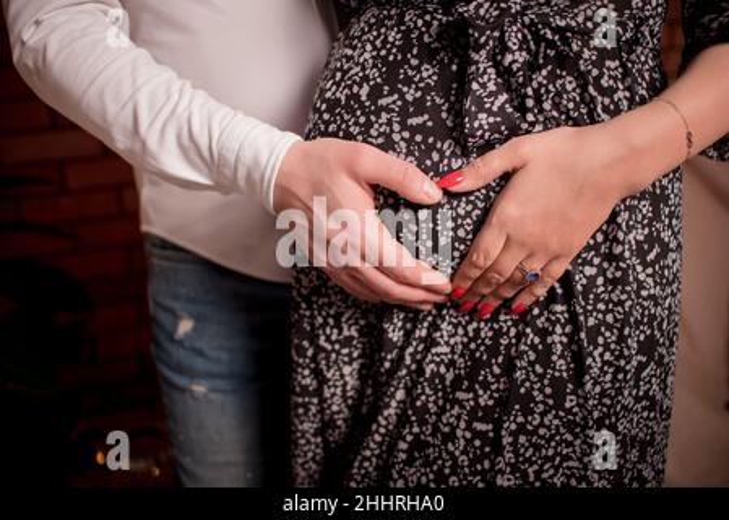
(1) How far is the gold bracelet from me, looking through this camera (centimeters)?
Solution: 75.9 cm
